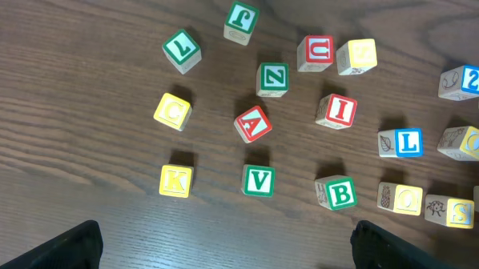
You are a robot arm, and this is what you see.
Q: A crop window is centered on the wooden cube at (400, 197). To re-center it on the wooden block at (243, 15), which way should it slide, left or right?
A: left
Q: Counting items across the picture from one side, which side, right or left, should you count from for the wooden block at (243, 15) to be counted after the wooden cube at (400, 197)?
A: right
